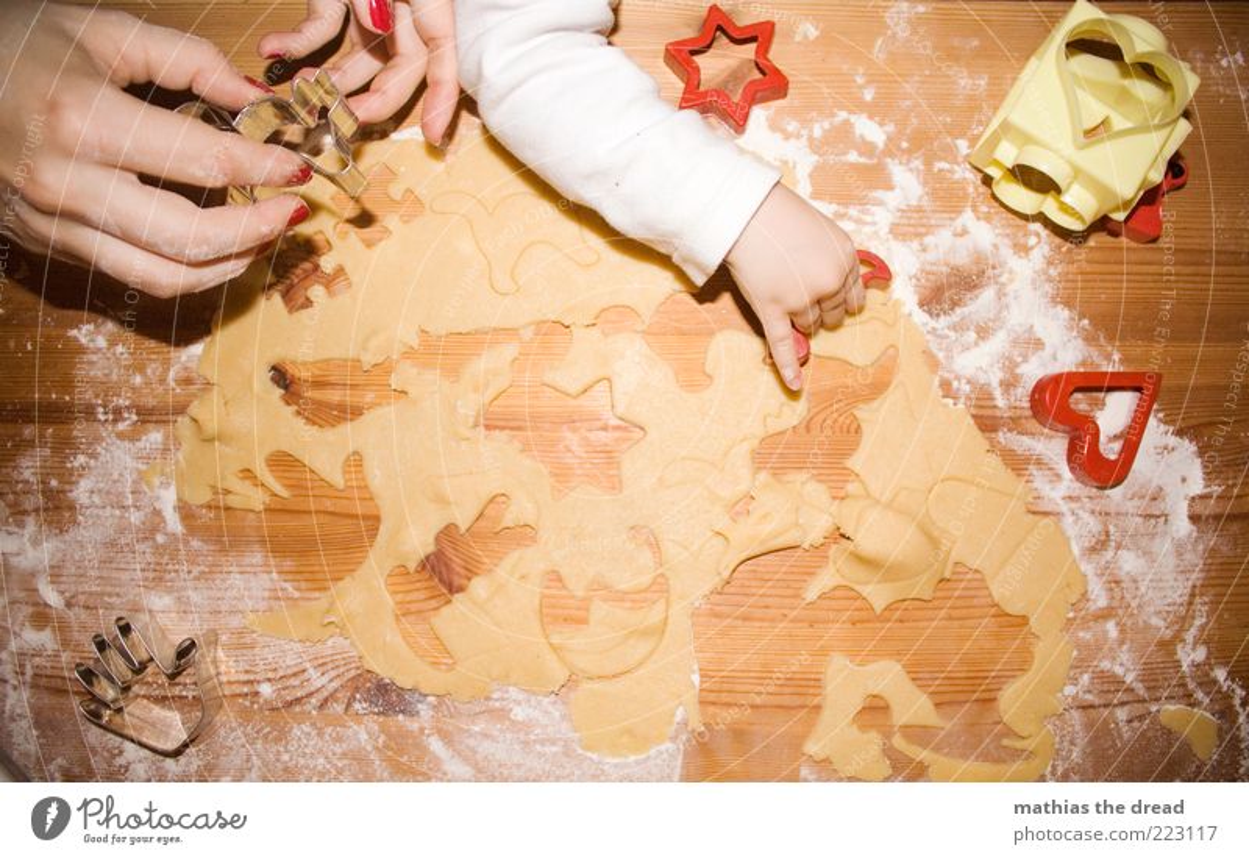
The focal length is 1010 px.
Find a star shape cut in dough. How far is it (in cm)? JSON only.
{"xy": [567, 433], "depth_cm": 38.2}
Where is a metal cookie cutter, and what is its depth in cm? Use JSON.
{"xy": [297, 130], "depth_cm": 38.5}
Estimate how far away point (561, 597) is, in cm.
37.4
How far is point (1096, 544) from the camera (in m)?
0.39
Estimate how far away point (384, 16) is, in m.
0.38
